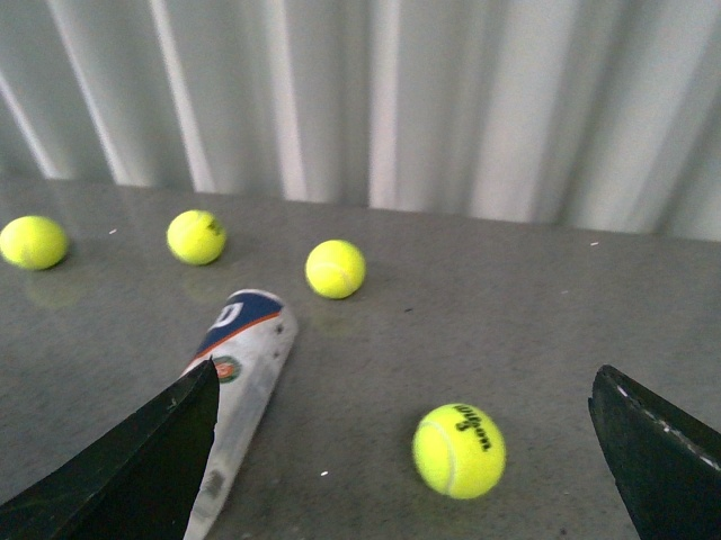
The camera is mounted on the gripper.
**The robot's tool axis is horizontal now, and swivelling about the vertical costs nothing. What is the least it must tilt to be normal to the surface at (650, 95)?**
3 degrees

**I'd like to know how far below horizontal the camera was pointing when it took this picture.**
37 degrees

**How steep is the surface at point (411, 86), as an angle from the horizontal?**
88 degrees

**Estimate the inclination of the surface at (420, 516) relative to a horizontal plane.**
0 degrees

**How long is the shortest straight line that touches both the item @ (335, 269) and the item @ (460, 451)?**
19.5 cm

